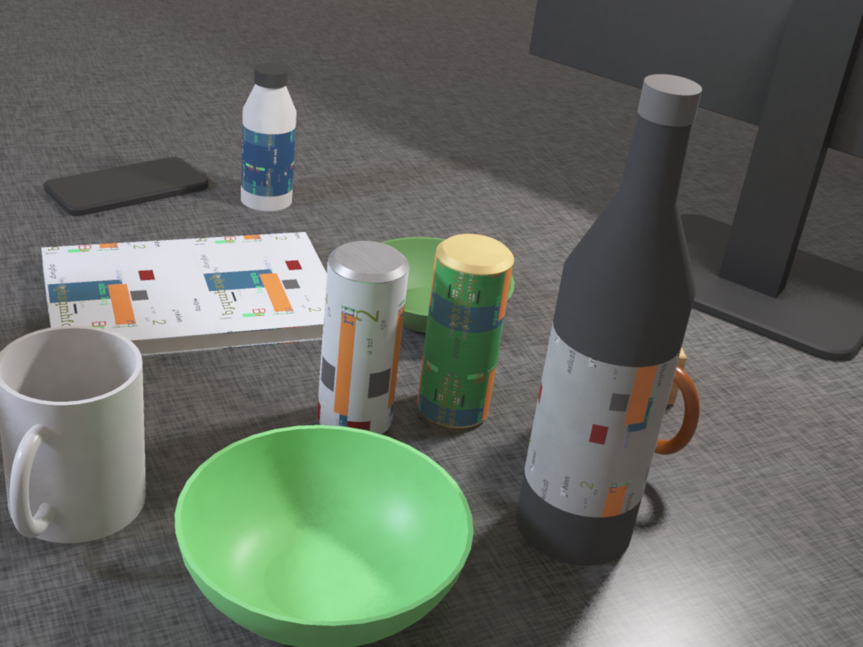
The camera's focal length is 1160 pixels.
Find which of the phone seen at (124, 185) and the bowl seen at (323, 534) lies farther from the camera.
Probably the phone.
The mug seen at (72, 436): more than 1m from the lens or not? (yes/no)
No
Find the real distance, not the image one, between the mug seen at (72, 436) and the bowl seen at (323, 534).
Straight line: 0.163m.
Is pixel (246, 537) in front of pixel (825, 187), as seen from the camera? (yes/no)
Yes
